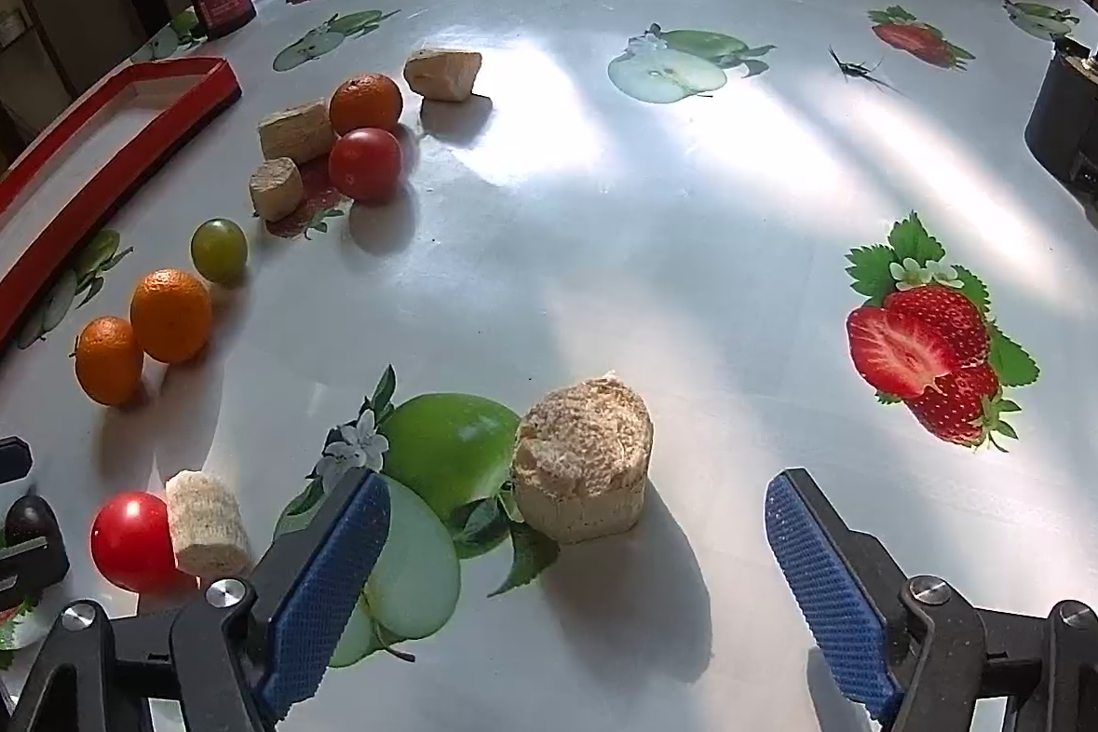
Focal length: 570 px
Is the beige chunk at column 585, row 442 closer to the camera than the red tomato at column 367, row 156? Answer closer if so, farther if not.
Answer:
closer
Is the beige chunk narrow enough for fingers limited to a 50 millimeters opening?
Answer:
yes
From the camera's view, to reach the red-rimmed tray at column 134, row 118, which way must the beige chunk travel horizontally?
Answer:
left
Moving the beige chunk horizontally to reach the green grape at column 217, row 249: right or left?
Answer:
left
